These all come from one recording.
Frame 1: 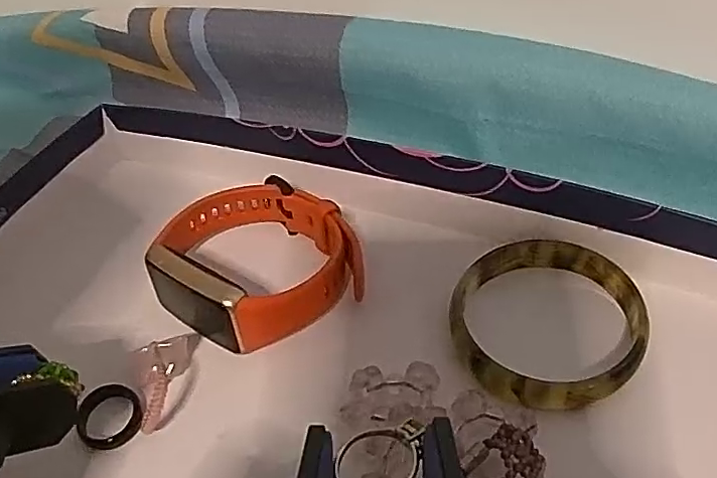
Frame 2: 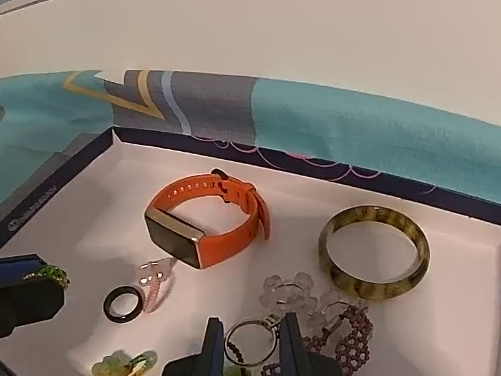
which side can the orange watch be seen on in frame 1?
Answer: left
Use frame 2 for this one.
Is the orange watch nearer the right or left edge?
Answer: left
